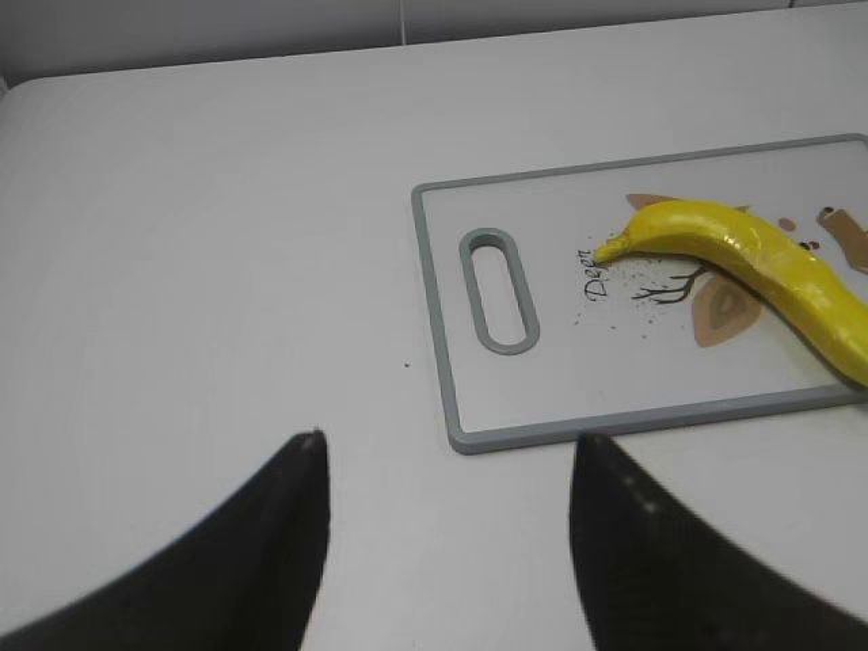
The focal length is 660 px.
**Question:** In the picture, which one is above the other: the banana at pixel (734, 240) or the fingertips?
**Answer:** The banana at pixel (734, 240) appears above the fingertips in the picture.

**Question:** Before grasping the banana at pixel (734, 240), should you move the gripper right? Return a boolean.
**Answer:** True

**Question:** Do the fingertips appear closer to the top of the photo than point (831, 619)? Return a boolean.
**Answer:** True.

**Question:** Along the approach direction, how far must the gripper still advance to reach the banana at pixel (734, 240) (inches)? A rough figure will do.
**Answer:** The approach depth from the fingertips to the banana at pixel (734, 240) is about 12 in.

